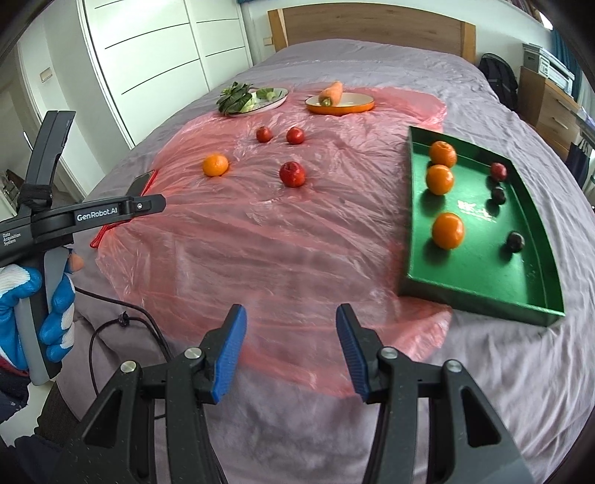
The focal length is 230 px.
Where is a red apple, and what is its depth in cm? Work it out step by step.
Pixel: (292, 174)
Opposite edges: (279, 174), (305, 174)
Apparent size = 305 − 279 = 26 px
Actual size ≈ 3.5 cm
Distance = focal length × actual size ÷ apparent size = 230 × 3.5 ÷ 26 = 31.0 cm
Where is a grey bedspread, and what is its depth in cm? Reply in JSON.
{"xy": [273, 432], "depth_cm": 13.9}
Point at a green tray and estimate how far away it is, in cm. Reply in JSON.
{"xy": [480, 278], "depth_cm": 17.6}
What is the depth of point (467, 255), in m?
0.194
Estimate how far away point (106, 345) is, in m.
0.214
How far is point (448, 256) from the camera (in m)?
0.198
